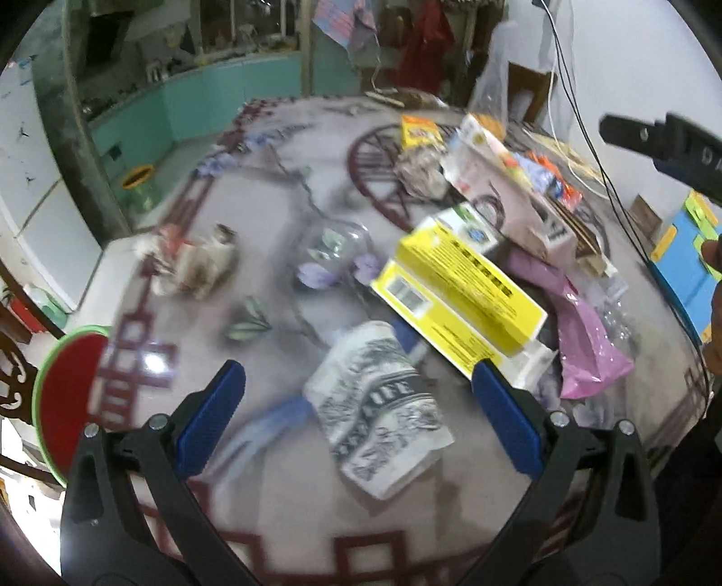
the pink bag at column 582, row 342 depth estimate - 15.4 centimeters
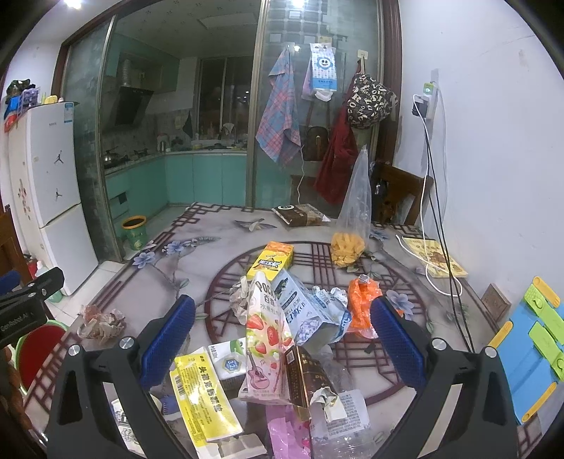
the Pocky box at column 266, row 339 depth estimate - 19.9 centimeters
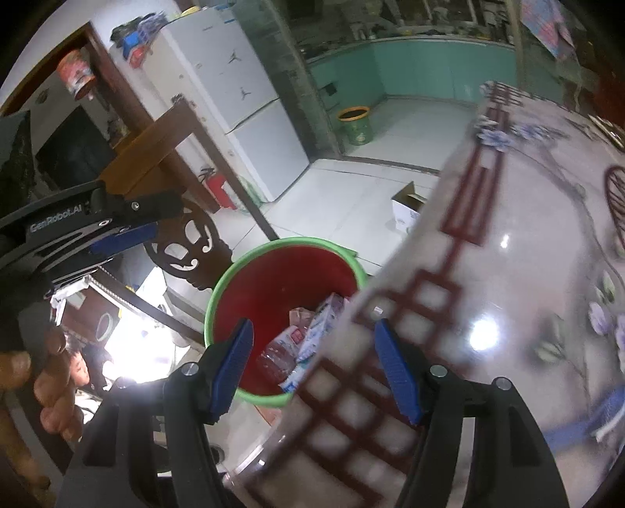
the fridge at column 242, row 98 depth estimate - 113.9 centimeters
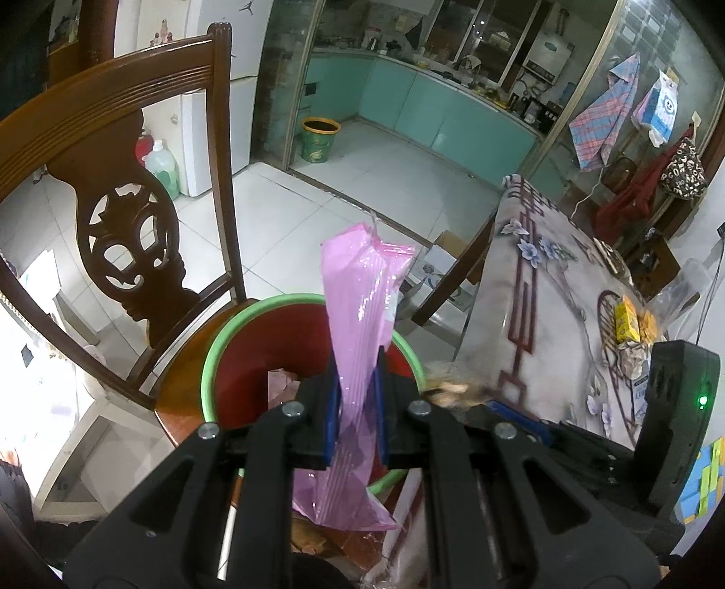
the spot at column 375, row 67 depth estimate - 203.6 centimeters
